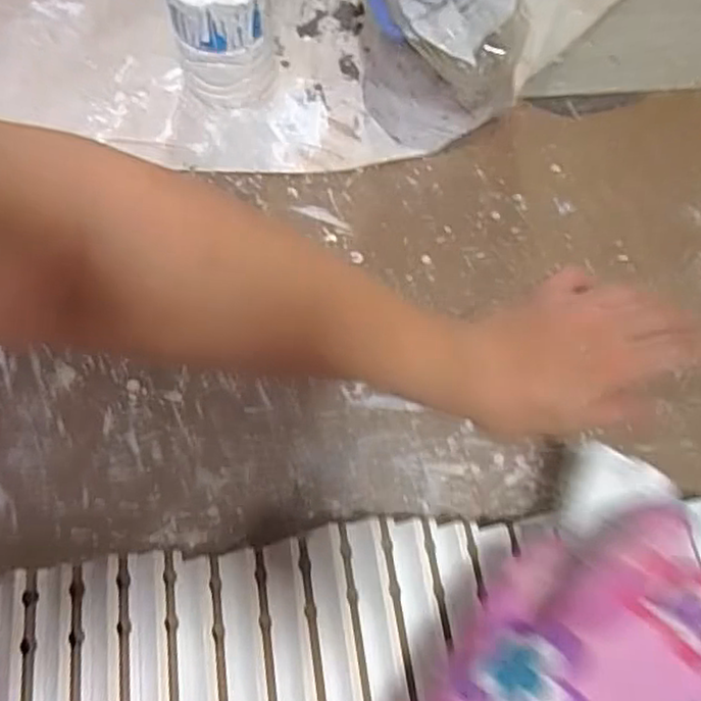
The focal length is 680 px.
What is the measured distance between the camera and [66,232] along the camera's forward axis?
8.30 inches

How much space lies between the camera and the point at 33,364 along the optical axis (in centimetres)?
38.5

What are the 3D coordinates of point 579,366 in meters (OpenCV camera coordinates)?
(0.115, 0.008, 0.357)

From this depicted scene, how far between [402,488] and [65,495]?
0.180 metres

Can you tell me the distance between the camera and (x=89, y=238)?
0.709 feet

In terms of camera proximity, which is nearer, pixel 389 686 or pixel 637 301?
pixel 389 686

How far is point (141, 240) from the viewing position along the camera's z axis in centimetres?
22.8

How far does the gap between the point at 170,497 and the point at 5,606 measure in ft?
0.300

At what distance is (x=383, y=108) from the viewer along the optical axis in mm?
467

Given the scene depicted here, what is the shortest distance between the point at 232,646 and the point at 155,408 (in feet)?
0.447

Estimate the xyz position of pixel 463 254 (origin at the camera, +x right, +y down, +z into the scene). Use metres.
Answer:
(0.070, -0.061, 0.434)

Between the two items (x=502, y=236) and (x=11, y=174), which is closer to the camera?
(x=11, y=174)

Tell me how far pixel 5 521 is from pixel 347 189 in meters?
0.284

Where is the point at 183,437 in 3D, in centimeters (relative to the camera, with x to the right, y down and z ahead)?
(-9.3, 4.8, 37.4)

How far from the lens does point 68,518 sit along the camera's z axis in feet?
1.158

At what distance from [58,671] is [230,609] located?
79 mm

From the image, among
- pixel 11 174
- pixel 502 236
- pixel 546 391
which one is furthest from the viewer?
pixel 502 236

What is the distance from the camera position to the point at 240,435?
37.8 cm

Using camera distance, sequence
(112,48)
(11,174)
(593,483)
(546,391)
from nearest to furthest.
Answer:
(11,174)
(593,483)
(546,391)
(112,48)

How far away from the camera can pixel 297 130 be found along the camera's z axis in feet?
1.511

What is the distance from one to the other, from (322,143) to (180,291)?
0.818 feet

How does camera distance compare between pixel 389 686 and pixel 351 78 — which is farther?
pixel 351 78

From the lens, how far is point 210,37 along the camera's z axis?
412 millimetres
